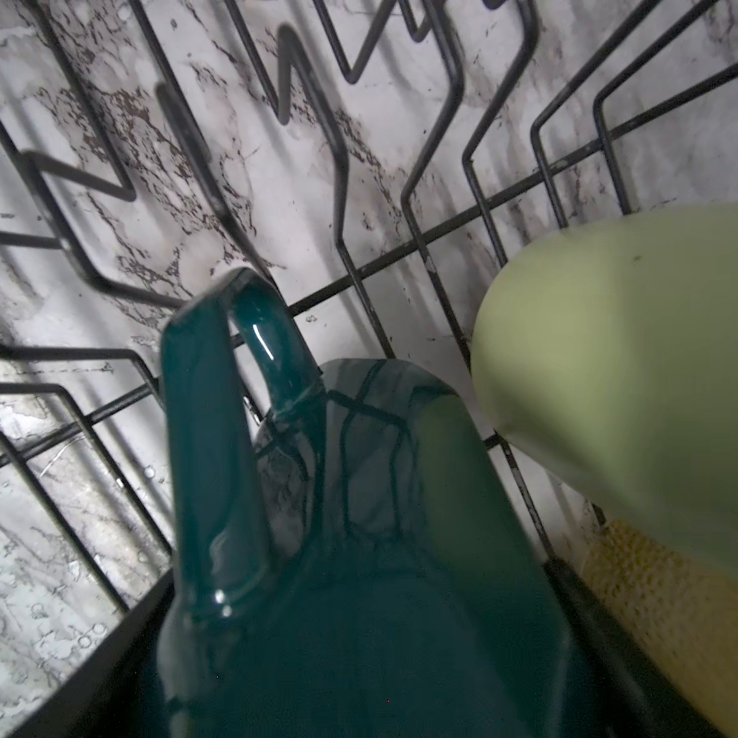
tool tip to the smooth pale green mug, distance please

About 8.3 cm straight-line.

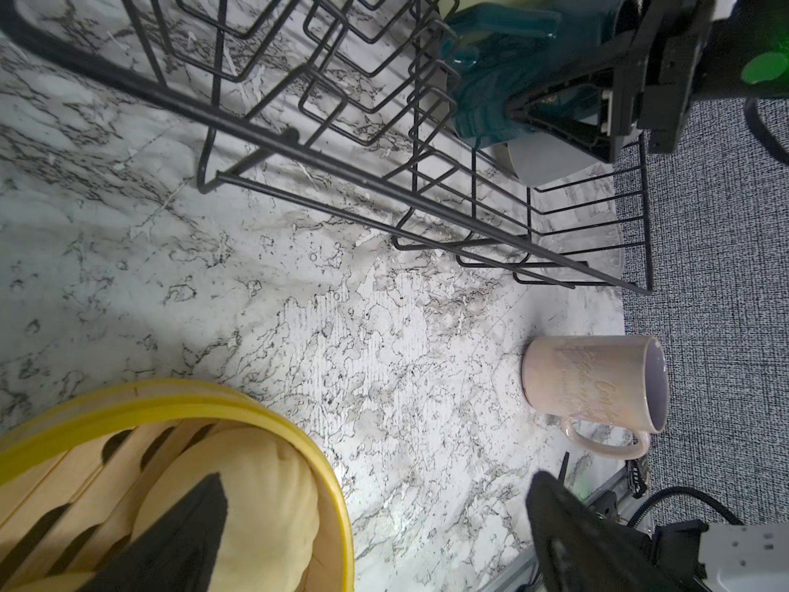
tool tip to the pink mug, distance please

About 31.6 cm straight-line.

